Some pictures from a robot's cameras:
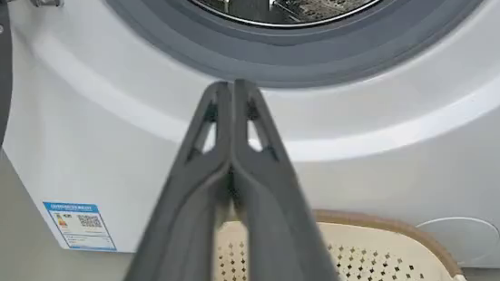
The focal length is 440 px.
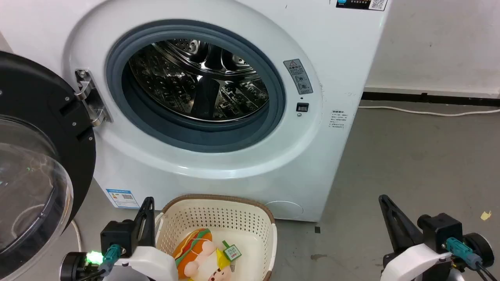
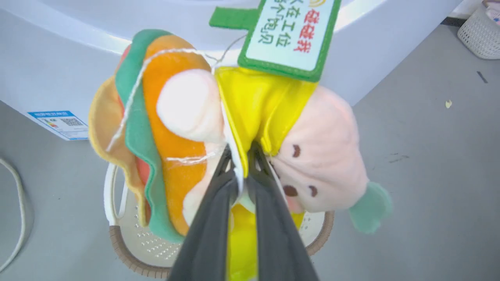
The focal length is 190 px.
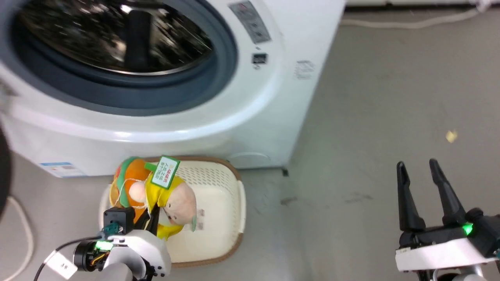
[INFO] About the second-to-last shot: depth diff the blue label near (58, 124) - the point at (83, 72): 96 mm
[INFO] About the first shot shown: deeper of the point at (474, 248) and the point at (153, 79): the point at (474, 248)
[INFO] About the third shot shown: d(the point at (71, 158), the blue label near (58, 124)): 109 mm
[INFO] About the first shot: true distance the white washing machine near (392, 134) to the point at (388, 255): 167 mm
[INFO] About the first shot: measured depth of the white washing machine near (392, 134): 449 mm
